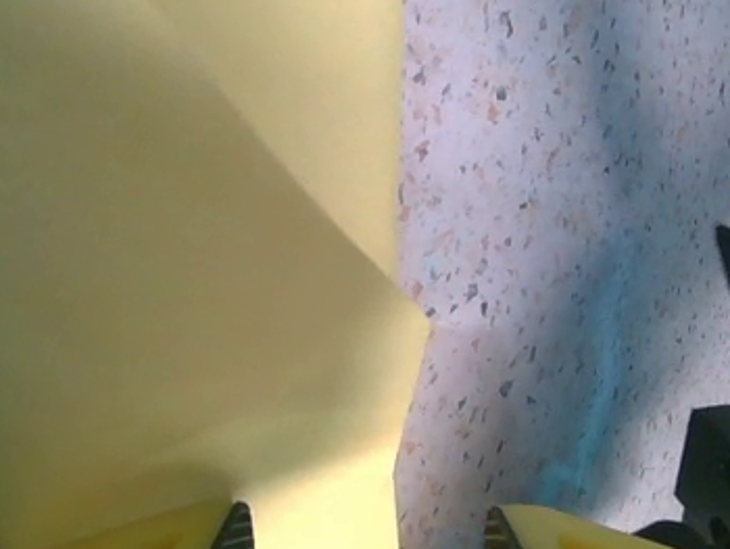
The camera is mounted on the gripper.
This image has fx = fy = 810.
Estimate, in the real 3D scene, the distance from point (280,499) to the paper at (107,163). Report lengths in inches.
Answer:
2.0 inches
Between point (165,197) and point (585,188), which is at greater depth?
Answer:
Point (585,188)
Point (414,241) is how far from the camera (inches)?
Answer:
4.6 inches
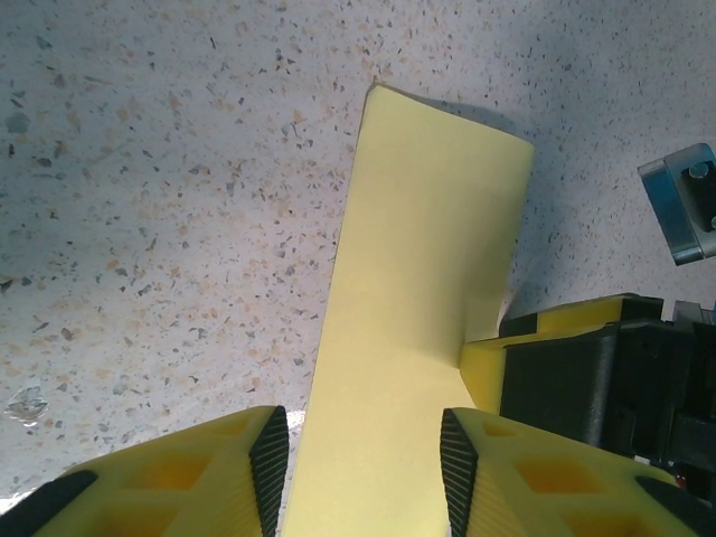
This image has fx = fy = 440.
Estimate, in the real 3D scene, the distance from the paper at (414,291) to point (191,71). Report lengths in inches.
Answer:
4.7 inches
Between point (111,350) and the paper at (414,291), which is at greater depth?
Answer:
The paper at (414,291)
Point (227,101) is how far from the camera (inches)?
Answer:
5.2 inches
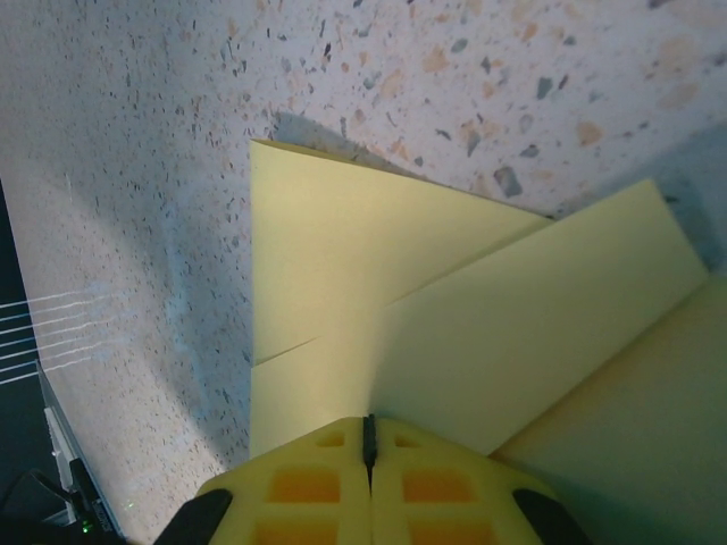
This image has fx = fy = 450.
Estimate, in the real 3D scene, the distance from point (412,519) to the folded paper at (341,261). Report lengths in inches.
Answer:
2.0 inches
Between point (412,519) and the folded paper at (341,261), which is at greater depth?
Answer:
The folded paper at (341,261)
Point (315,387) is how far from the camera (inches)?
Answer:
4.3 inches
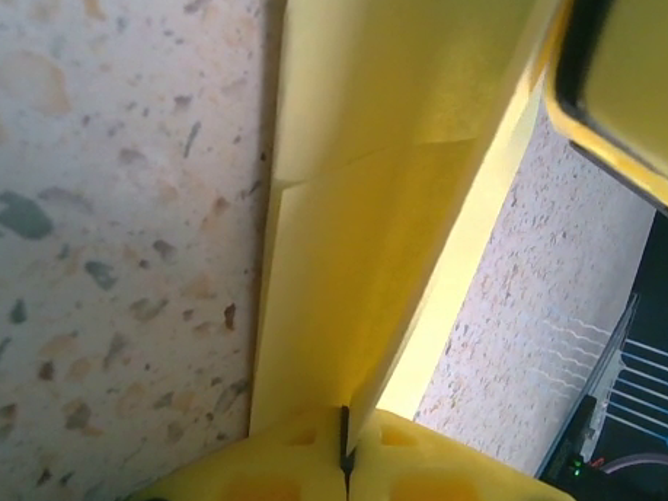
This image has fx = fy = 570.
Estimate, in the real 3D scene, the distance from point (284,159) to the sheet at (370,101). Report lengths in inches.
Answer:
0.6 inches
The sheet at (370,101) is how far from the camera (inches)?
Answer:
2.9 inches
